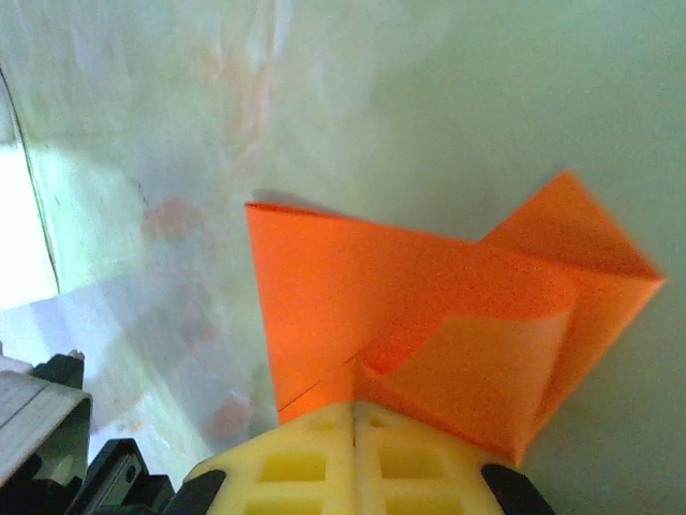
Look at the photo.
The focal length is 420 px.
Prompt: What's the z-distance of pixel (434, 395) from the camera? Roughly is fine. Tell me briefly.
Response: It's roughly 8 centimetres from the lens.

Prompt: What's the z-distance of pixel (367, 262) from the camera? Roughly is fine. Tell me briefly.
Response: It's roughly 8 centimetres from the lens.

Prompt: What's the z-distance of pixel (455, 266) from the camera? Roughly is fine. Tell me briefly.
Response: It's roughly 6 centimetres from the lens.

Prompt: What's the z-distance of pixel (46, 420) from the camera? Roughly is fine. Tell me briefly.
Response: It's roughly 10 centimetres from the lens.

